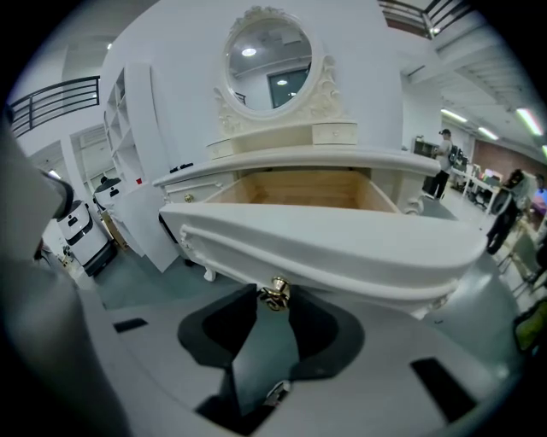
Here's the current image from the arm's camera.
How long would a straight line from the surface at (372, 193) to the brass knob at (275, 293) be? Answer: 224 mm
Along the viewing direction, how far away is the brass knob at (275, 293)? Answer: 99 mm
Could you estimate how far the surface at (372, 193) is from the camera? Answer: 194 mm
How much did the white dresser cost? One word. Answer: Unknown
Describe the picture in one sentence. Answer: A gripper is at the gold-coloured knob of a white vanity with an ornate oval mirror, in a bright indoor workspace with people in the background.
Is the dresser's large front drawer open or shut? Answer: The large front drawer is open.
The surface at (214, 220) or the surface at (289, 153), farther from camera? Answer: the surface at (289, 153)
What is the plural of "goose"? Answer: The plural is "geese".
